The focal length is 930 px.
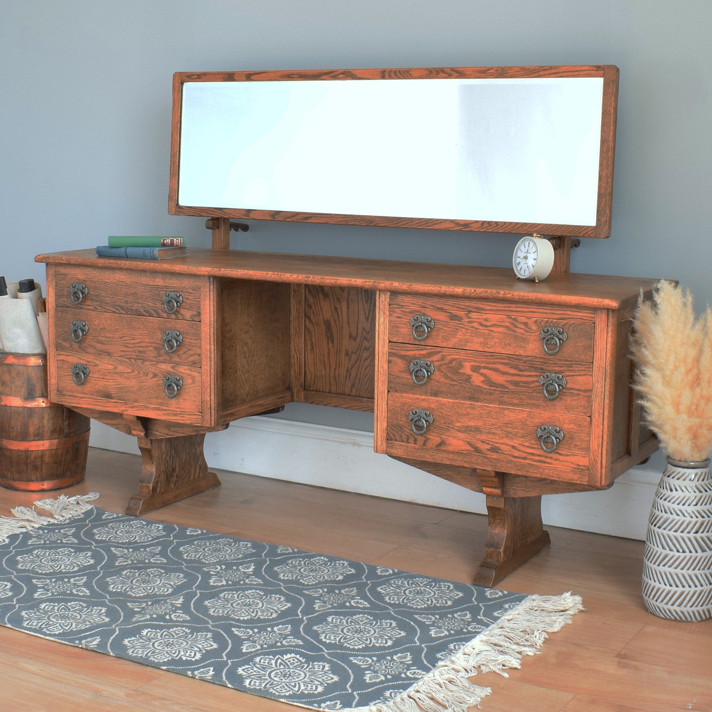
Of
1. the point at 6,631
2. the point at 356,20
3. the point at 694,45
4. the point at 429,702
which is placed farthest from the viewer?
the point at 356,20

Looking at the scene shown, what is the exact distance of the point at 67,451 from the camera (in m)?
2.79

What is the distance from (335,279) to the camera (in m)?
2.16

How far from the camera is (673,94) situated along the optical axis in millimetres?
2285

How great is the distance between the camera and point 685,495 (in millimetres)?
1959

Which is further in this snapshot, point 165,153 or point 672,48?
point 165,153

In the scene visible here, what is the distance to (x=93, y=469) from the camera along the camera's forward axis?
3.03 metres

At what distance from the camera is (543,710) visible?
5.30 feet

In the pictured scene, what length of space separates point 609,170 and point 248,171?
1.02m

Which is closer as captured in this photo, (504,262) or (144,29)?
(504,262)

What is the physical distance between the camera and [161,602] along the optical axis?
6.64ft

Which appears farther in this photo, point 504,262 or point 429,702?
point 504,262

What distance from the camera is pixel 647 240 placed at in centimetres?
236

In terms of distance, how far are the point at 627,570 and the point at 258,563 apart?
0.89 meters

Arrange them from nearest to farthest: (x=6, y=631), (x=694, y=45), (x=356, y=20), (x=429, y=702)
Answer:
(x=429, y=702)
(x=6, y=631)
(x=694, y=45)
(x=356, y=20)

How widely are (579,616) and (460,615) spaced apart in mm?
261

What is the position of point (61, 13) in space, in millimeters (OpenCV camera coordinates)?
(-1005, -1168, 3189)

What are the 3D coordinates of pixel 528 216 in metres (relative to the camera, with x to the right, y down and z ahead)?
(0.43, -0.35, 2.34)

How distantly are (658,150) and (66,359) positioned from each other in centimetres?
167

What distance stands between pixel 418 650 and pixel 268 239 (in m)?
1.47

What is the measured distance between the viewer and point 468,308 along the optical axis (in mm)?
2049

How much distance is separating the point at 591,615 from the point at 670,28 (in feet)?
4.60

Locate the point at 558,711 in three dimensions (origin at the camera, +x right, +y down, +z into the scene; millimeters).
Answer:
(348, 612, 1608)
